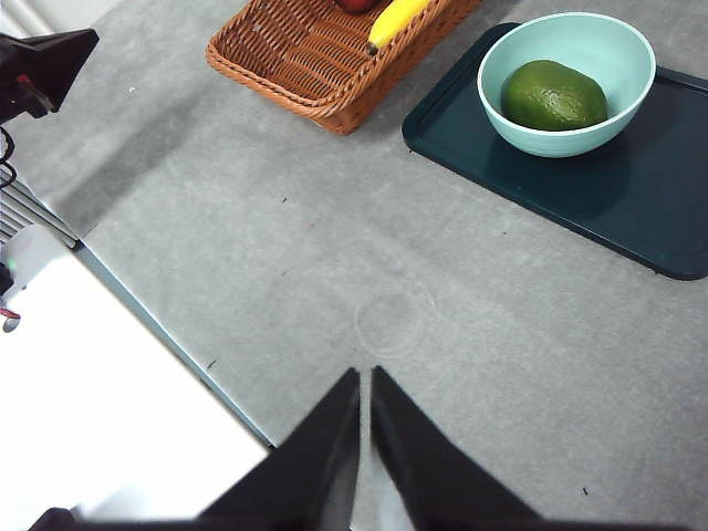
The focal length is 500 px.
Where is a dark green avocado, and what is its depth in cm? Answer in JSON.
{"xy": [553, 96], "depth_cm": 36.0}
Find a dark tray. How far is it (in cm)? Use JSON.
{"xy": [620, 211], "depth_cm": 36.1}
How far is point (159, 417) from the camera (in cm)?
39.0
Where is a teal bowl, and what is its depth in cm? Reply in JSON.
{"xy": [625, 50], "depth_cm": 36.9}
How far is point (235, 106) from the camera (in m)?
0.549
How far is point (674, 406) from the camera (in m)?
0.296
